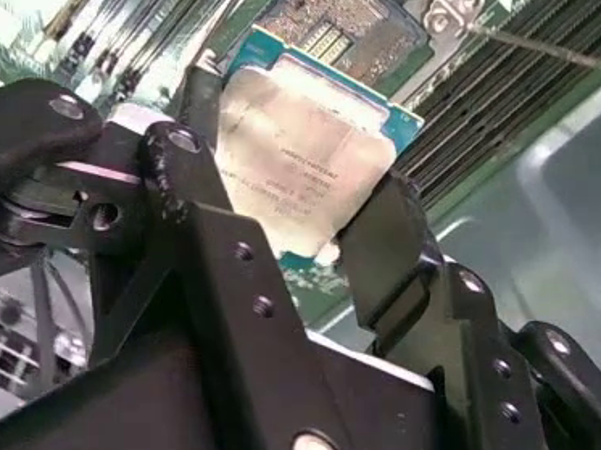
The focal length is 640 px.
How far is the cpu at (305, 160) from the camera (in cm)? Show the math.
Real size ≈ 4.1 cm
Endpoints: (219, 110), (367, 197)
Apparent size = √((367 - 219)² + (197 - 110)²) = 172 px
Distance from the camera = focal length × real size / apparent size = 640 × 4.1 / 172 = 15.3 cm
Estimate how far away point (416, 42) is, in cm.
23.0
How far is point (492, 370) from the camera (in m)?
0.10
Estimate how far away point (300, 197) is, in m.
0.15
